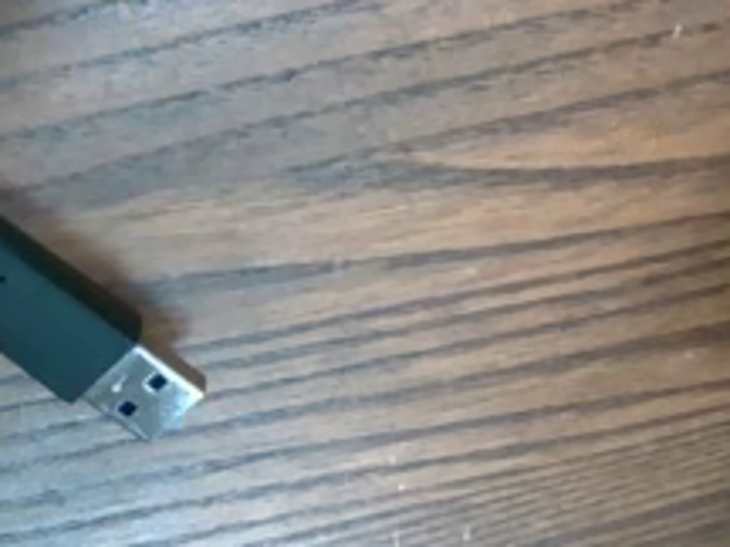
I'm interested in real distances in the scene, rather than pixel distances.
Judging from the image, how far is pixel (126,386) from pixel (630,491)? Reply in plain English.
The real-world distance between pixel (126,386) and pixel (630,491) is approximately 9.4 cm.
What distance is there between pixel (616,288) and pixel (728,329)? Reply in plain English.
Pixel (616,288) and pixel (728,329) sit about 2.5 cm from each other.
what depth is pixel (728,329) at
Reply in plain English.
The camera is separated from pixel (728,329) by 19.0 cm.
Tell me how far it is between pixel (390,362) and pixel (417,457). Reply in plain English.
The segment joining pixel (390,362) and pixel (417,457) has a length of 1.8 cm.
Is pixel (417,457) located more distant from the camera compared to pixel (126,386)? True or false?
True.
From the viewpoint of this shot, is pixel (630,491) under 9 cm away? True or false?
False.
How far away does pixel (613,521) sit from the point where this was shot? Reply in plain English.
From the lens, pixel (613,521) is about 19.7 cm away.
